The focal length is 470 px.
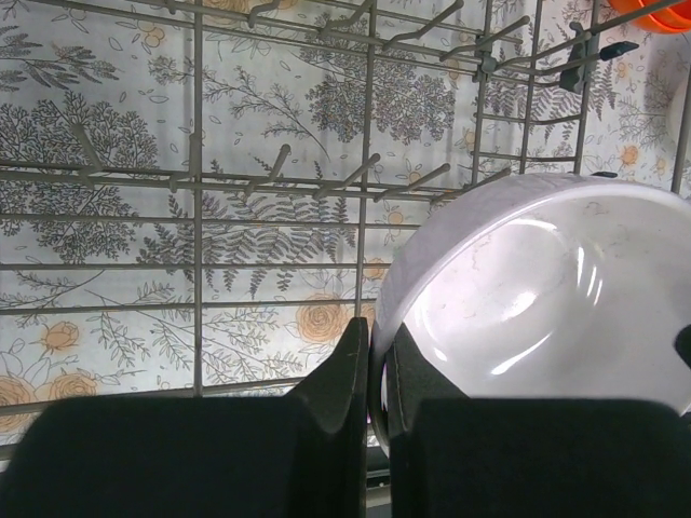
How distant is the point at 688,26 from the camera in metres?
0.350

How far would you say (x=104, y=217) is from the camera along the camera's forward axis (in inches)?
12.44

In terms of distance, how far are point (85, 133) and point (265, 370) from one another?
20.1 centimetres

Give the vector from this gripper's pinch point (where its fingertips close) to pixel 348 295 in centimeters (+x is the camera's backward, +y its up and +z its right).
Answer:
(-22.3, -0.8, -0.9)

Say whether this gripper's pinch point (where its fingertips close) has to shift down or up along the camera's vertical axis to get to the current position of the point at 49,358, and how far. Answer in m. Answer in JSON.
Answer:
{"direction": "down", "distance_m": 0.045}

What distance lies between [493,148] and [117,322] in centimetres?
32.0

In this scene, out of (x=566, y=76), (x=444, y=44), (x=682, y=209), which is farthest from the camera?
(x=444, y=44)

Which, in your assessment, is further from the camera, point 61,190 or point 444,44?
point 444,44

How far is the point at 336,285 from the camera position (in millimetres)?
367

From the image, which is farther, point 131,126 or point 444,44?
point 444,44

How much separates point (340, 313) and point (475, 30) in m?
0.248

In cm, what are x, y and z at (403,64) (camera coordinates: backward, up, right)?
(-35.6, 15.0, 4.5)

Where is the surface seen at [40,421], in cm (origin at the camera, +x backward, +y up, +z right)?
(-3.6, -1.2, -2.2)

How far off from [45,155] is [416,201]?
253 millimetres

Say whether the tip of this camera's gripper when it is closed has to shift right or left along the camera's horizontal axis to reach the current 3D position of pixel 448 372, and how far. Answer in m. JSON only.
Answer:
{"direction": "right", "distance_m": 0.027}

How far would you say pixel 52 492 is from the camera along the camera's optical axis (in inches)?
1.25

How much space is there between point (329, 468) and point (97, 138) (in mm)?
318

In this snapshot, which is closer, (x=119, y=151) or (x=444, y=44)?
(x=119, y=151)

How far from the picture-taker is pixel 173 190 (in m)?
0.325

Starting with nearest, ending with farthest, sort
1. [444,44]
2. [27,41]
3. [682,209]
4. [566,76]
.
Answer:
[682,209], [27,41], [566,76], [444,44]

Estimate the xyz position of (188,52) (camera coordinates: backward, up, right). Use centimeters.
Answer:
(-31.7, 13.6, -10.3)

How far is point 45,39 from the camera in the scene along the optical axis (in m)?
0.295

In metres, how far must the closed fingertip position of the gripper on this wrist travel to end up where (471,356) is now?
0.047

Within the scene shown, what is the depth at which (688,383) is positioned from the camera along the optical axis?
0.148 meters

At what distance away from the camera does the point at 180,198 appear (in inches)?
12.91

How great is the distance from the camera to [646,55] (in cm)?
42.2

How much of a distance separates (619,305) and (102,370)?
319 millimetres
